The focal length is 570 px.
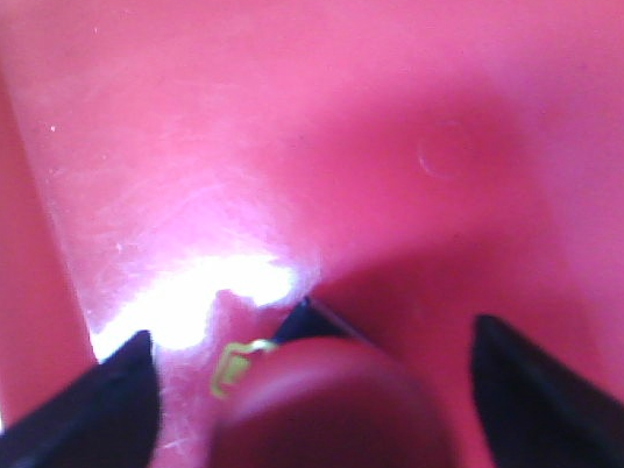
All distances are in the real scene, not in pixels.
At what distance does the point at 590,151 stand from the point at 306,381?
118mm

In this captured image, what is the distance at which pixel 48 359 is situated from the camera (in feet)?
0.498

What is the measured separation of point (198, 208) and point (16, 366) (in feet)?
0.195

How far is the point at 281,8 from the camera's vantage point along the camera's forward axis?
0.164 m

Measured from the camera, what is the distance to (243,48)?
16.4cm

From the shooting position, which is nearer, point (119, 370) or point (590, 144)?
point (119, 370)

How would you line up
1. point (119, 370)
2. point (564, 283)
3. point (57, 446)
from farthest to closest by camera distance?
point (564, 283) → point (119, 370) → point (57, 446)

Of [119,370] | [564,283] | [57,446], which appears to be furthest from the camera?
[564,283]

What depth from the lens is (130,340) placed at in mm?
107

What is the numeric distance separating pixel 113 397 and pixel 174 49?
0.110 m

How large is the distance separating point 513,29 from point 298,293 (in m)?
0.097

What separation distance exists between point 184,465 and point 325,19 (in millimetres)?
131

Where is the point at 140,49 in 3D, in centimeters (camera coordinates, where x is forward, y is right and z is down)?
(16.4, -5.0, -5.3)

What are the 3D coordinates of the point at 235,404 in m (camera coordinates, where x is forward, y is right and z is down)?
(0.088, -0.011, 0.026)

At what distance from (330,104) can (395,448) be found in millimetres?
105

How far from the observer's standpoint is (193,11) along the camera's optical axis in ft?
0.538

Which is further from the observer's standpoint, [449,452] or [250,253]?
[250,253]

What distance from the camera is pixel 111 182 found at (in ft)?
0.537

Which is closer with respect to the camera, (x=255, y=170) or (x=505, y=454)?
(x=505, y=454)

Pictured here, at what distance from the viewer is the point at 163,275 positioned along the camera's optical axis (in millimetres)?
162

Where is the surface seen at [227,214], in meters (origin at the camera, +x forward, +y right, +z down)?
(0.163, -0.024, -0.005)

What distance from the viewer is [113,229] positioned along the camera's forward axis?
0.535ft

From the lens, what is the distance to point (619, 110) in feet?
0.527
